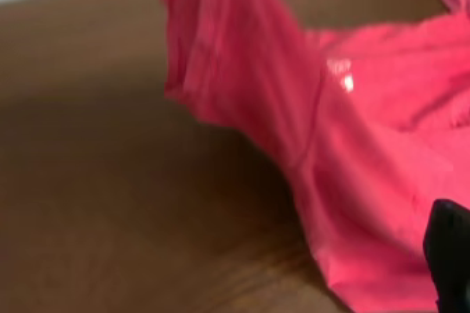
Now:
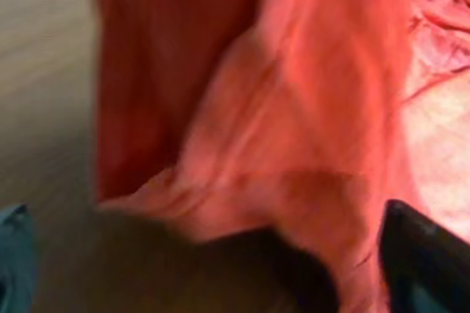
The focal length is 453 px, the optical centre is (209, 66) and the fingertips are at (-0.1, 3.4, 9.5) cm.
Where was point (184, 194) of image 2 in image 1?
[187, 93]
